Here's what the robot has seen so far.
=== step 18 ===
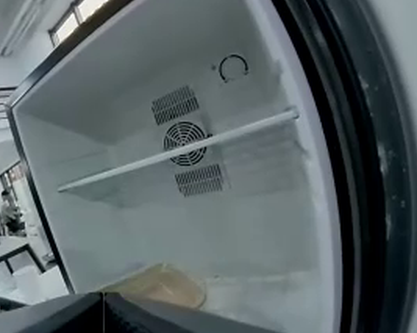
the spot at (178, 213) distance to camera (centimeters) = 48
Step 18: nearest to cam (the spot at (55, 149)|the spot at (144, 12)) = spot at (144, 12)
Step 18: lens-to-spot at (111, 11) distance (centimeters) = 21
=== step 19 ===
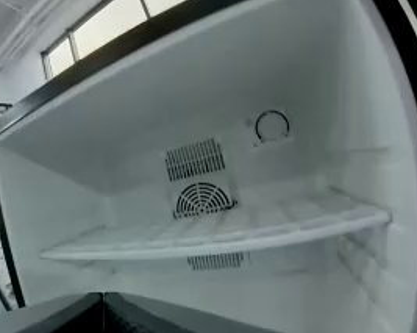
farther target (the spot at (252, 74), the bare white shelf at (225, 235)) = spot at (252, 74)
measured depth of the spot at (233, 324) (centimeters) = 8
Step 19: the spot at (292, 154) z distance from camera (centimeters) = 35
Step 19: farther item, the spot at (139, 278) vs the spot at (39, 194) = spot at (139, 278)
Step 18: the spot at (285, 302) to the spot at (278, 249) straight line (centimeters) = 10
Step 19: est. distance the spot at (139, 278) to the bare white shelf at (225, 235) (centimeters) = 26
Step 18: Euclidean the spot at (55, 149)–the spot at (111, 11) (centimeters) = 26
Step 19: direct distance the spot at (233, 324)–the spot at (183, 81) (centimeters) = 20
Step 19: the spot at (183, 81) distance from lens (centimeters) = 23
